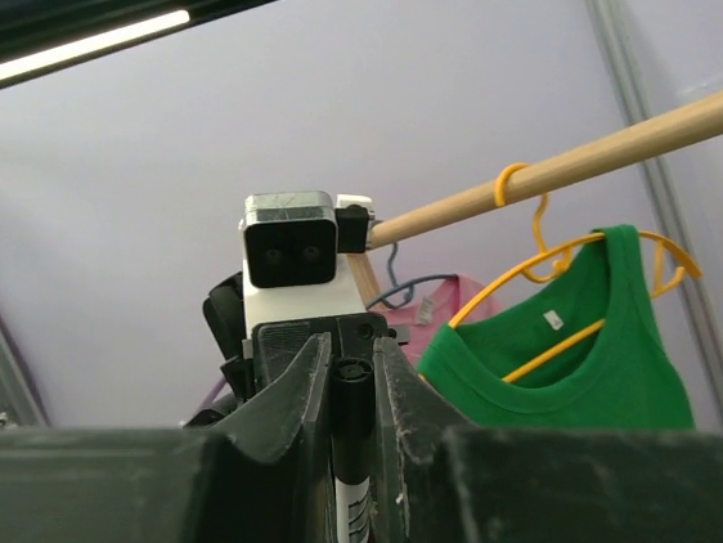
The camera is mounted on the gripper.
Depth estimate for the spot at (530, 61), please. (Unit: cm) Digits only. 80.5
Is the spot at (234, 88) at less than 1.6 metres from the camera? Yes.
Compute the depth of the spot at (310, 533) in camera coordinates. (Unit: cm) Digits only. 7.6
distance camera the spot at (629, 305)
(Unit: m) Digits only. 0.495
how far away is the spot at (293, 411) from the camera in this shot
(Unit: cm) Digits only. 8.8
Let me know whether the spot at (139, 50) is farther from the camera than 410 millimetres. Yes.
